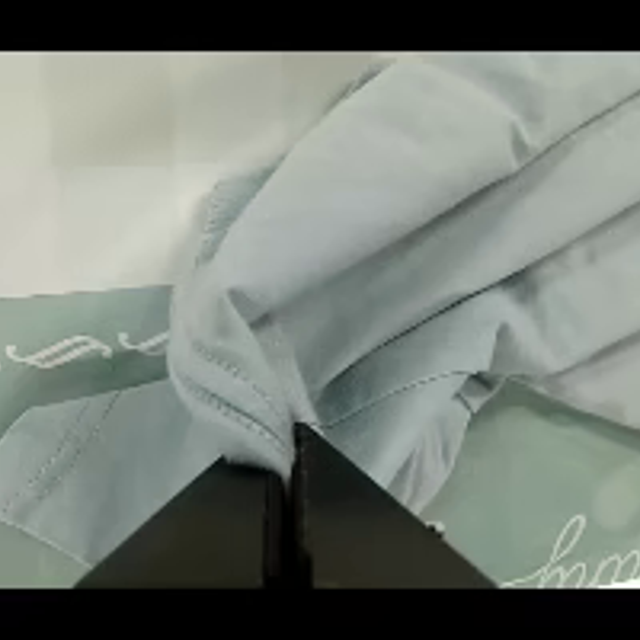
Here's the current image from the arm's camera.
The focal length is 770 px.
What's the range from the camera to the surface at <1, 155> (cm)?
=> Around 23.1 cm.
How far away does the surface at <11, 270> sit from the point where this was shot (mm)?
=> Roughly 235 mm.
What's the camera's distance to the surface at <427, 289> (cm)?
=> About 26.8 cm.
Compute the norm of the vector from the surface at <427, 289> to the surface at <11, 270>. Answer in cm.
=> Close to 13.7 cm.
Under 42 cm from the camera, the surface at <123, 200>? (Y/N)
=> Y.
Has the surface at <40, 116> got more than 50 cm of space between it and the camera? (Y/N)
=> N.
